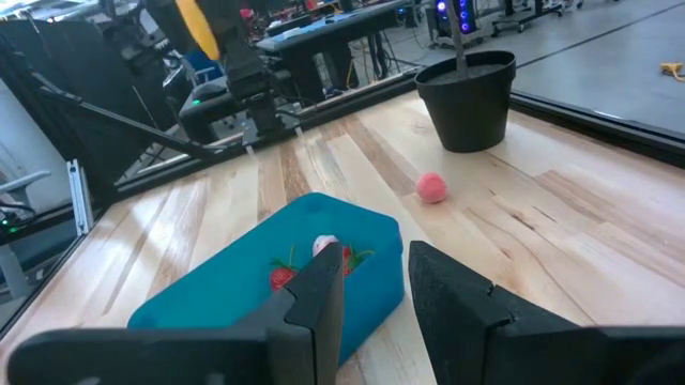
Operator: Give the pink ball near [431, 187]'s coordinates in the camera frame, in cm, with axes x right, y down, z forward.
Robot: (9.5, -0.7, 37.5)
